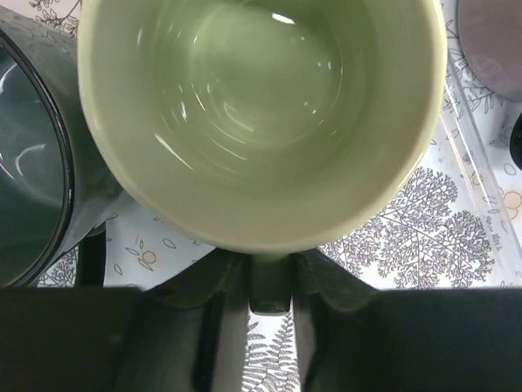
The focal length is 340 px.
Query: Filling the blank in 'the dark mug at (45, 217) is to the ___ of the pale green mug at (263, 108)', which word makes it false, right or left?
Result: right
Query: If x-coordinates increased from the right edge toward the left edge, would the pale green mug at (263, 108) have a higher x-coordinate than the dark mug at (45, 217)?
Result: no
